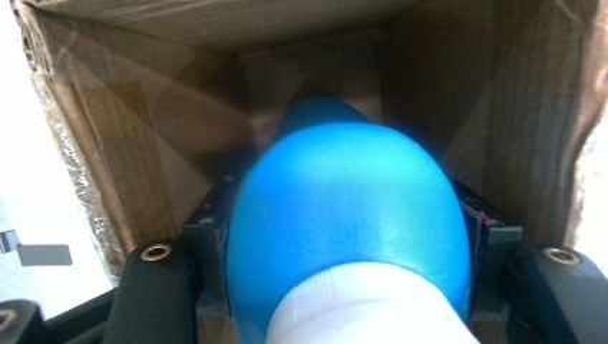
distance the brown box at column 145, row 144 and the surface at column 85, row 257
around 266 mm

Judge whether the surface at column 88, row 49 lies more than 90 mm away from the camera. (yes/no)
no

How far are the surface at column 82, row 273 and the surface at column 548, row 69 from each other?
around 356 mm

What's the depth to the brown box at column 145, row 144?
around 82 mm

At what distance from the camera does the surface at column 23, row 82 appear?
around 232 mm

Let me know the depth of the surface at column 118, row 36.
around 75 mm

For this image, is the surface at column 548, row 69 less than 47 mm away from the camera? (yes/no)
no

